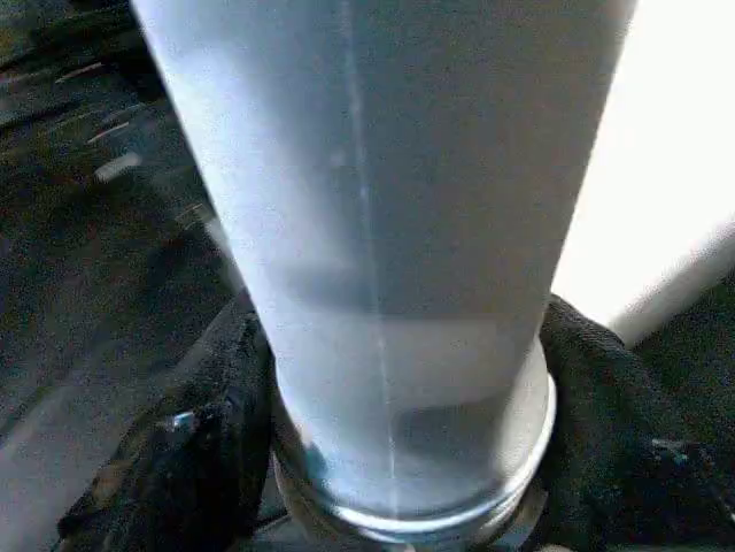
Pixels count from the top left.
Input: Distance of the spot at (160, 361) relative to the spot at (48, 234) (centimeters)?
Output: 10.6 centimetres.
Input: Camera-wise, the spot at (56, 222) or the spot at (434, 522), which is closer?
Output: The spot at (434, 522).
Input: From the camera's viewpoint, is the spot at (160, 361) closer in than the spot at (48, 234)? Answer yes or no.
Output: Yes.
Input: I want to know how far the spot at (12, 257) is from the camera. Answer in centimeters.
Output: 19.8 centimetres.
Input: Judging from the image, how far is the spot at (56, 222) from the spot at (12, 257) (centimeters)?
Output: 2.5 centimetres.
